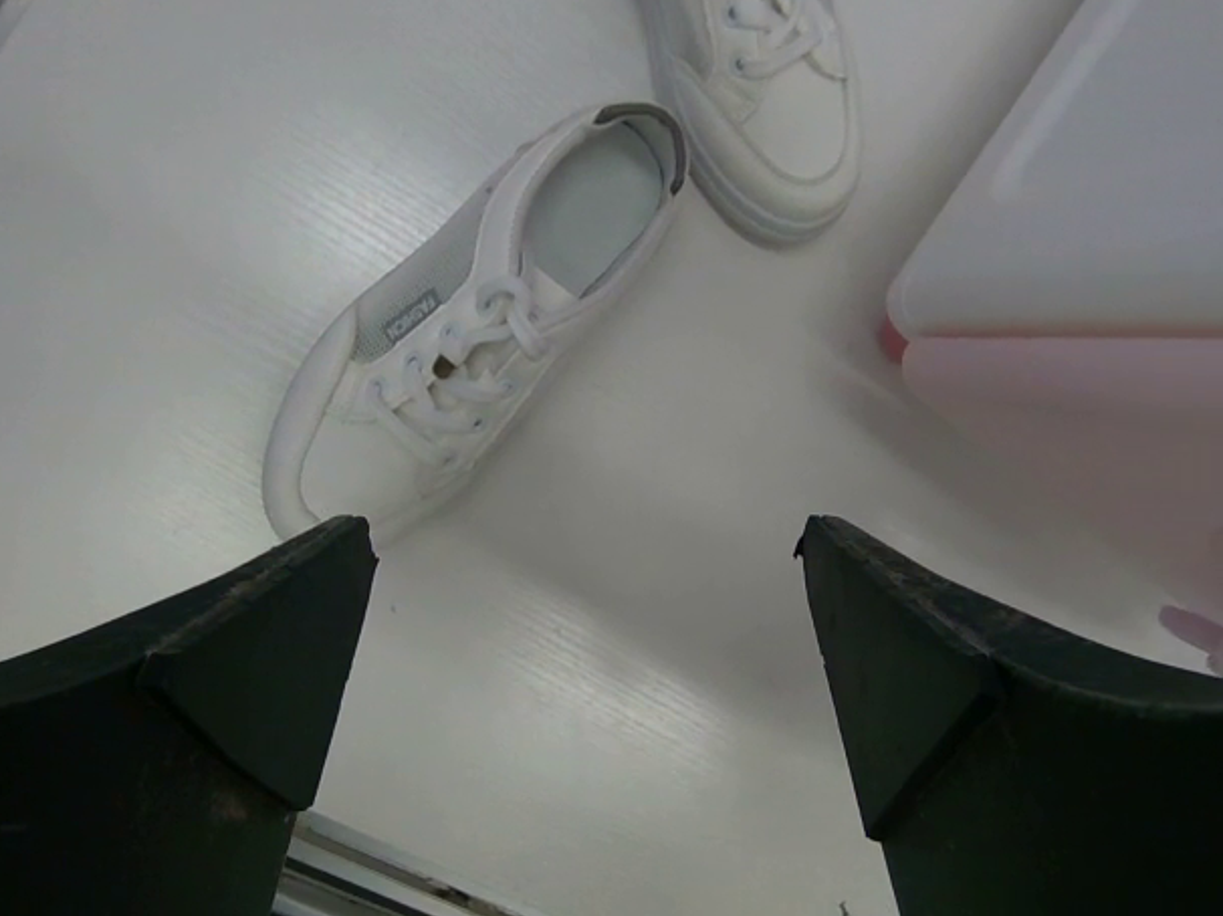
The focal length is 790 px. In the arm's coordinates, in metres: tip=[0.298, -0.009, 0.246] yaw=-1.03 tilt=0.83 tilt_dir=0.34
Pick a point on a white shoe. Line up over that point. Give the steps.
White shoe: at (430, 364)
Spot straight below the gripper: (501, 439)
Offset right in the picture: about -0.032 m
Offset up in the picture: about 0.034 m
Picture right, in the arm's axes = (cos(yaw), sin(yaw)) = (cos(-1.03), sin(-1.03)) = (0.515, -0.857)
Picture up, in the arm's axes = (-sin(yaw), cos(yaw)) = (0.857, 0.515)
Move = offset right * picture right + offset up * picture up = -0.032 * (0.515, -0.857) + 0.034 * (0.857, 0.515) = (0.013, 0.045) m
Goal = tip + move = (0.298, -0.009) + (0.013, 0.045) = (0.311, 0.036) m
Length of the move = sqrt(0.013^2 + 0.045^2) = 0.047 m
Already lined up (within 0.02 m)? 0.047 >= 0.02, so no
